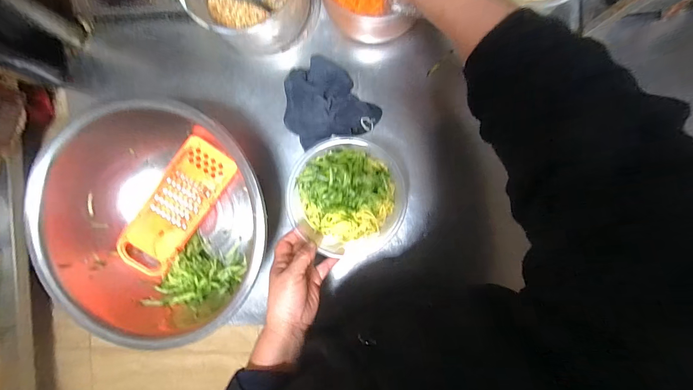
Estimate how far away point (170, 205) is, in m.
0.486
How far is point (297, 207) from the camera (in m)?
0.421
